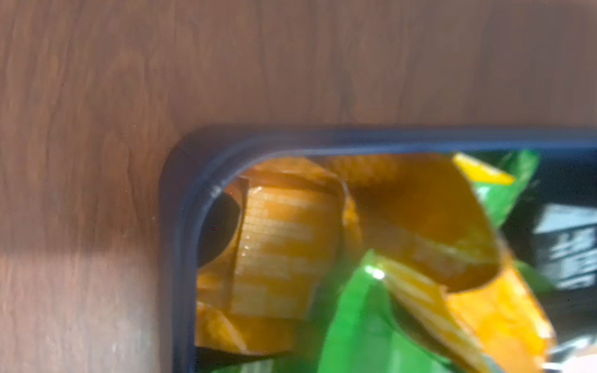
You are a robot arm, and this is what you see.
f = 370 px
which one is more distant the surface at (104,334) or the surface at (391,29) the surface at (391,29)
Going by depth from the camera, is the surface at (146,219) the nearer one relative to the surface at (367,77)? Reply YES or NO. YES
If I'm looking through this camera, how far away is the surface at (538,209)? around 6.4 inches
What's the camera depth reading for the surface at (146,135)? around 4.6 inches
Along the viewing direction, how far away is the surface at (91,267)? around 4.6 inches
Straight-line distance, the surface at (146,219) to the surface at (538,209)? around 5.5 inches
